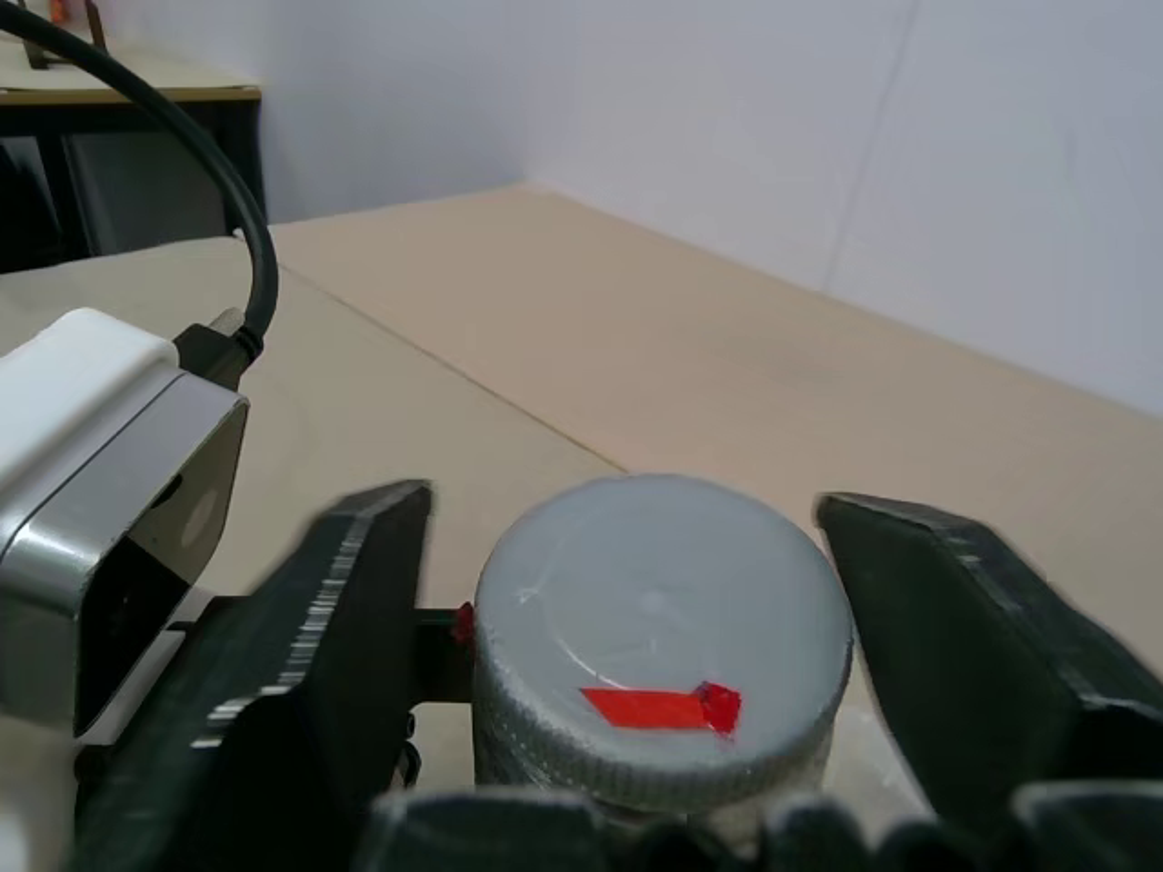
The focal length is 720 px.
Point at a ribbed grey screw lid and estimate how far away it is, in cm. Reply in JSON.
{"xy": [640, 582], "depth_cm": 8.5}
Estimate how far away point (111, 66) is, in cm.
15.3
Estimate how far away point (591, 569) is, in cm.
8.7
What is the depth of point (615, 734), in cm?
6.9
